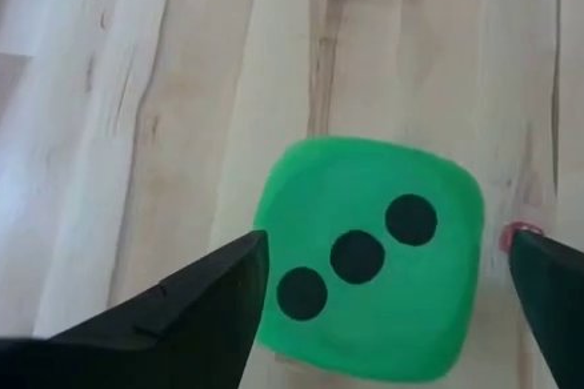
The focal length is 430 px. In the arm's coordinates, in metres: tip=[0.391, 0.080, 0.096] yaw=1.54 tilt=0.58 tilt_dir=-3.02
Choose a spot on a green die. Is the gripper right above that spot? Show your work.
Green die: pixel (366, 261)
Where the gripper would land: (394, 250)
Error right in the image ~ -0.009 m
Error up in the image ~ -0.003 m
Image right, in the arm's axes = (cos(yaw), sin(yaw)) = (cos(1.54), sin(1.54)) = (0.031, 1.000)
Image up, in the arm's axes = (-sin(yaw), cos(yaw)) = (-1.000, 0.031)
Move = error right * image right + error up * image up = -0.009 * (0.031, 1.000) + (-0.003) * (-1.000, 0.031) = (0.003, -0.009) m
Target = tip + move = (0.391, 0.080) + (0.003, -0.009) = (0.394, 0.071) m
Length of the move = sqrt(0.003**2 + (-0.009)**2) = 0.009 m
Lined up (within 0.02 m)? 0.009 < 0.02, so yes
